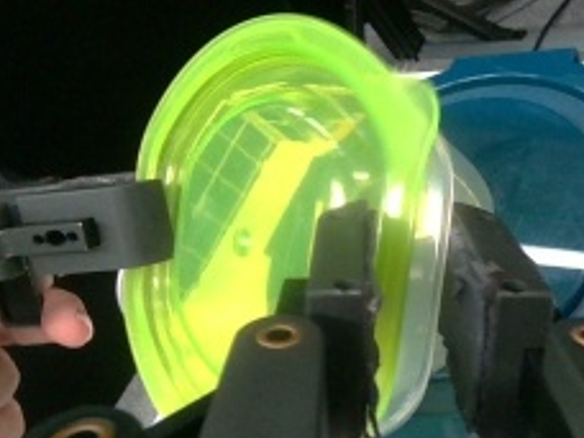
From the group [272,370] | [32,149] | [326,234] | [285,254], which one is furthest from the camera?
[32,149]

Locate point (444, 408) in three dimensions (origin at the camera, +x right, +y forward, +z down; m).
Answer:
(0.043, 0.151, 0.053)

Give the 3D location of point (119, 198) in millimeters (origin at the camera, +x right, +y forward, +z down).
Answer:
(-45, 151, -5)

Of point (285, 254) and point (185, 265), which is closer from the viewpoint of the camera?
point (285, 254)

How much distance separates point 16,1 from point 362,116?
1131 mm

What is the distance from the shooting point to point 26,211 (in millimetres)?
157

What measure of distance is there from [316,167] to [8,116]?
1103 millimetres

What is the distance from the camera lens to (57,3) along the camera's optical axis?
1.106 metres

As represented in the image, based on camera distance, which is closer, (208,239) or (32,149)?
(208,239)

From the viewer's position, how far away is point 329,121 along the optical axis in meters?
0.127

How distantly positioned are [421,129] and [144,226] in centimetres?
8.6

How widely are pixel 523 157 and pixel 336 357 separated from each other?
0.131 metres

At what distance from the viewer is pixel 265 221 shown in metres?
0.143

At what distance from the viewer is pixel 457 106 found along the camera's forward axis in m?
0.207

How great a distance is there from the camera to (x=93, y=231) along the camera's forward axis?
6.10 inches

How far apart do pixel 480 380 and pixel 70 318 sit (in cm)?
15.9

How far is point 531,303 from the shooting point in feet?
0.233

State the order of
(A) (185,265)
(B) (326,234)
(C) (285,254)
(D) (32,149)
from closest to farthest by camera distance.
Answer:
(B) (326,234), (C) (285,254), (A) (185,265), (D) (32,149)

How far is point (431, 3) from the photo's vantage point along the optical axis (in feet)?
4.932

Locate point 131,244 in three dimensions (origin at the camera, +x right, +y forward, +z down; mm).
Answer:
(-42, 154, 7)

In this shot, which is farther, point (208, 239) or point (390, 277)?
point (208, 239)

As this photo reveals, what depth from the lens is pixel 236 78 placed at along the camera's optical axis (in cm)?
14.4

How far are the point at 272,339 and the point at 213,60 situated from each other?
3.59 inches
